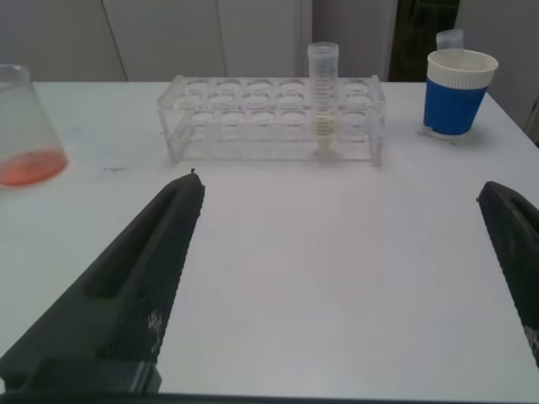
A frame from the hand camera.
What is the length of the blue-and-white paper cup at its widest or tallest, whichever is longer?
A. 0.40 metres B. 0.25 metres C. 0.16 metres D. 0.10 metres
D.
